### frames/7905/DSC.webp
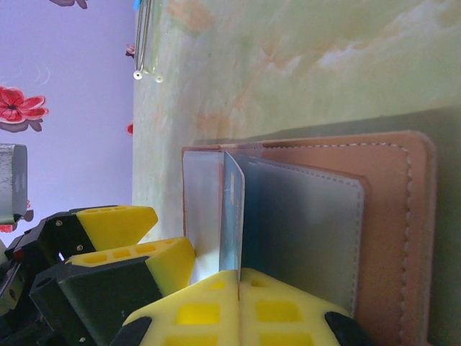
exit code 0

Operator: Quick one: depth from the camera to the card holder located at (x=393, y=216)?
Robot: ~63 millimeters.
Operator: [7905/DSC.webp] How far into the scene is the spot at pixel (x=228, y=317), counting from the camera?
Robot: ~63 millimeters.
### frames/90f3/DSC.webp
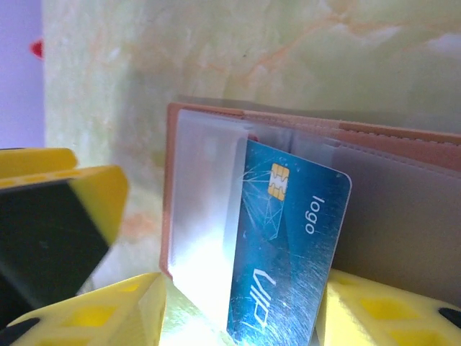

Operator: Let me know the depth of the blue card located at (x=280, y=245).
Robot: ~96 millimeters.
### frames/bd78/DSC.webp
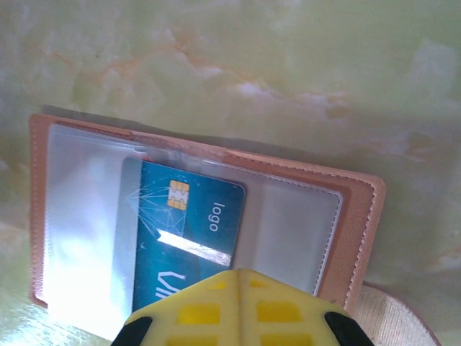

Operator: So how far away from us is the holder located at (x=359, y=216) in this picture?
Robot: ~102 millimeters.
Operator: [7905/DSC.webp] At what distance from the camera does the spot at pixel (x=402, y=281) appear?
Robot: ~61 millimeters.
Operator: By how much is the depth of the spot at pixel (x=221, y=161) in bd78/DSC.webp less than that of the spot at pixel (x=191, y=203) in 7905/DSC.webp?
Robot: 52 millimeters.
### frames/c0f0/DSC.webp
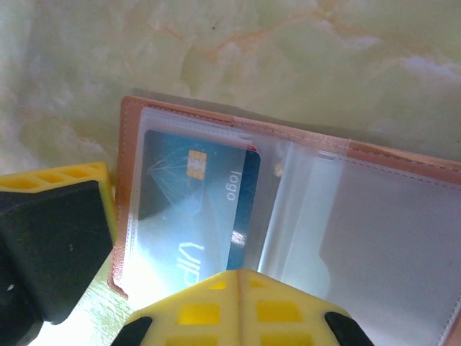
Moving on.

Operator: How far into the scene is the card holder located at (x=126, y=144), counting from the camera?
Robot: ~141 millimeters.
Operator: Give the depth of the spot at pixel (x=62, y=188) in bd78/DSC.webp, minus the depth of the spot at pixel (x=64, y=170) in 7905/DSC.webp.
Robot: -437 millimeters.
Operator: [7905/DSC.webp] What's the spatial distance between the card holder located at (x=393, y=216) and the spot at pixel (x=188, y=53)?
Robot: ~196 millimeters.
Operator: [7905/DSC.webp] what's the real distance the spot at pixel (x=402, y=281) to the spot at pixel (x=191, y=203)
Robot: ~122 millimeters.
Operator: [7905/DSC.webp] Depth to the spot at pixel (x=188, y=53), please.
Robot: ~215 millimeters.
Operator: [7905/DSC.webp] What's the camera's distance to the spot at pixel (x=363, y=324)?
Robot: ~70 millimeters.
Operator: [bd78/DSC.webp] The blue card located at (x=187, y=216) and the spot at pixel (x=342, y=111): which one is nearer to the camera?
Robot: The spot at pixel (x=342, y=111).
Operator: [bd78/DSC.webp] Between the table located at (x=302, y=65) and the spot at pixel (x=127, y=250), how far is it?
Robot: ~113 millimeters.
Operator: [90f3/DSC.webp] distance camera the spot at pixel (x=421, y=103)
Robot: ~76 millimeters.
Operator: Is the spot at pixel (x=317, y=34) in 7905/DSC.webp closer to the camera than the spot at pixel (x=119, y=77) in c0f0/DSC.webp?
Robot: Yes.
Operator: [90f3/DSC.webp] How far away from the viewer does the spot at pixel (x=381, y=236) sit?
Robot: ~85 millimeters.
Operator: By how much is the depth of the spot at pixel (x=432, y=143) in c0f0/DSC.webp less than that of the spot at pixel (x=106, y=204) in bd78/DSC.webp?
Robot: 48 millimeters.
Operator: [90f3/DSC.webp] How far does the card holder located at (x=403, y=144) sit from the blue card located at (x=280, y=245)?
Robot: ~49 millimeters.
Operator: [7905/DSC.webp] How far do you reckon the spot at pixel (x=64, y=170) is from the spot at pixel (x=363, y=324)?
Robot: ~639 millimeters.
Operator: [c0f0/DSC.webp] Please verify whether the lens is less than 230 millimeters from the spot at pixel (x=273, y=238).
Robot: Yes.
